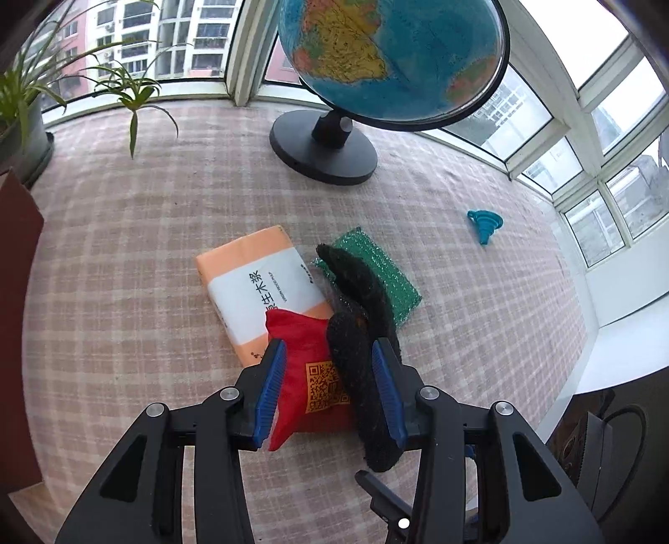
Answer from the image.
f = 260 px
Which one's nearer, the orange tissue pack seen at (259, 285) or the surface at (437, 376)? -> The orange tissue pack seen at (259, 285)
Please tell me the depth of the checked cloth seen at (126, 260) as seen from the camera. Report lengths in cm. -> 19.5 centimeters
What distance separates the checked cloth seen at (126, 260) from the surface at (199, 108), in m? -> 0.276 meters
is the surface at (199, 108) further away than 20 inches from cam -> No
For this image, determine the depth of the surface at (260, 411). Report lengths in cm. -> 7.3 centimeters
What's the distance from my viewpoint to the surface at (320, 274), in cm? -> 27.0 centimeters
